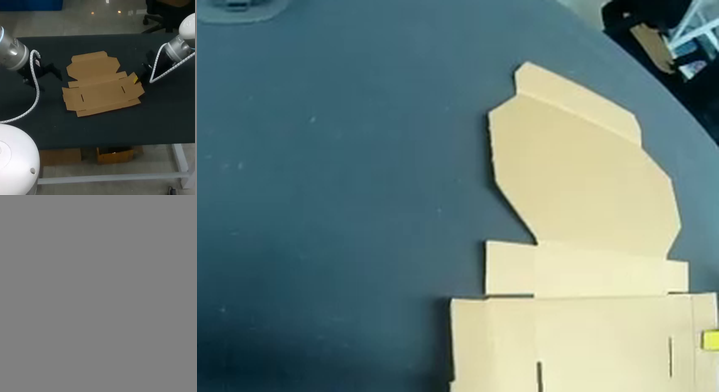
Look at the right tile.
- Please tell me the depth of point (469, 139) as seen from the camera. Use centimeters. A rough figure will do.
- Depth: 27 cm.
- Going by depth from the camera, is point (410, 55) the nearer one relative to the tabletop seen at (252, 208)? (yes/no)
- no
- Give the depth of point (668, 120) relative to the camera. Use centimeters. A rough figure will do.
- Looks like 48 cm.
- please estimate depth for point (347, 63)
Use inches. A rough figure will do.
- Its depth is about 10 in.
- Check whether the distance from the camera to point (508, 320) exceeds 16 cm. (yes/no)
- yes
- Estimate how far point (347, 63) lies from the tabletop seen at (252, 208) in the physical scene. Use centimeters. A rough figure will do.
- Just about 13 cm.
